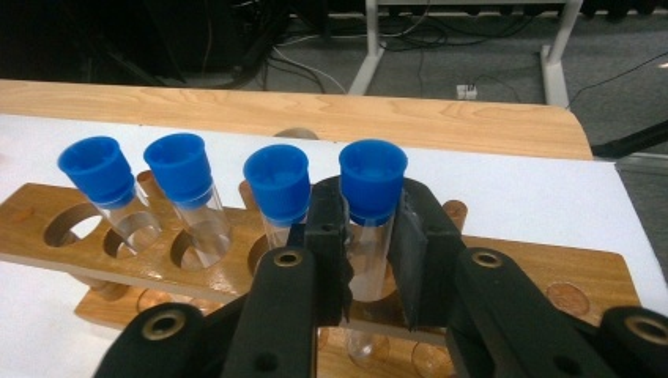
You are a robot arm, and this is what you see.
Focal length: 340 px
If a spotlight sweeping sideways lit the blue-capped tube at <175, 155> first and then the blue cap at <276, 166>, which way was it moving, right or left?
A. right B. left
A.
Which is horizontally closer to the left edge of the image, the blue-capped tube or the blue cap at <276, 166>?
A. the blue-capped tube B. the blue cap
A.
